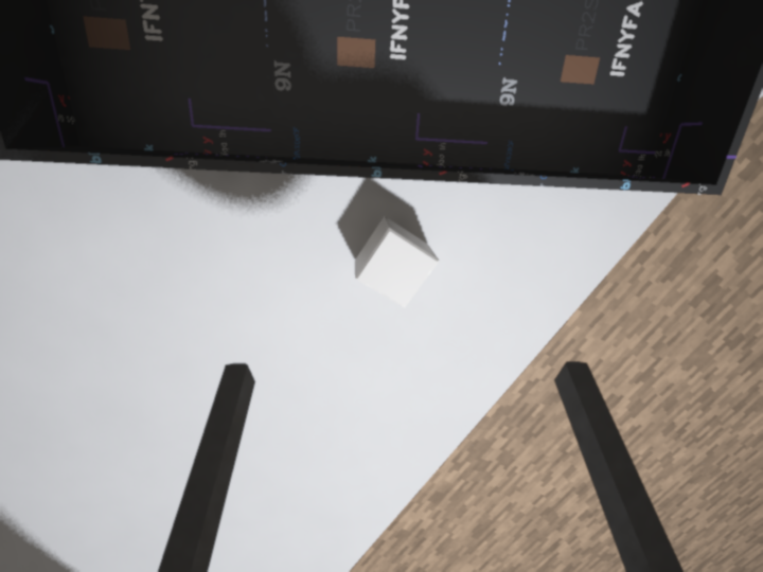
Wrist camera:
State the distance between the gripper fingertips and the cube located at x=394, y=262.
56 mm.
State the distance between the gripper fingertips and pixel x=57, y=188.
180 mm.
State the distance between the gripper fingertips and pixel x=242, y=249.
110 mm.
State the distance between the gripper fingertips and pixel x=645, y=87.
169 mm.
